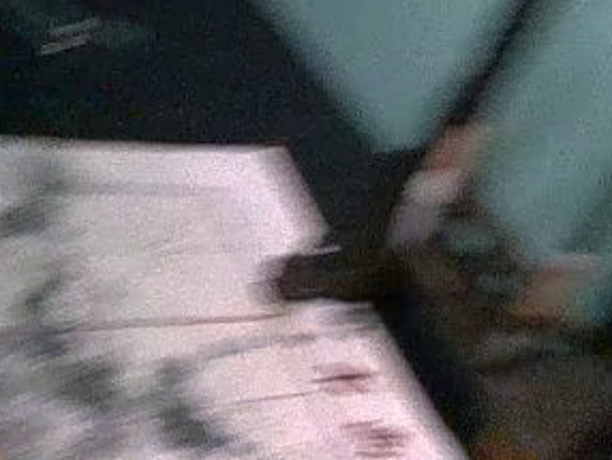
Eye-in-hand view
**In this picture, how far from the camera is the spot at x=18, y=84?**
Roughly 0.508 m.

**In this picture, how far from the camera is the spot at x=574, y=93?**
Roughly 0.483 m.

**In this picture, how far from the camera is the spot at x=533, y=118?**
Roughly 0.507 m.

**In this picture, how far from the camera is the spot at x=452, y=326?**
Roughly 0.382 m.

**In this picture, how far from the camera is the spot at x=435, y=200?**
Roughly 0.387 m.

**In this picture, how far from the camera is the spot at x=144, y=458?**
Roughly 0.338 m.

**how far the spot at x=452, y=326 from the spot at x=533, y=118**
0.181 m

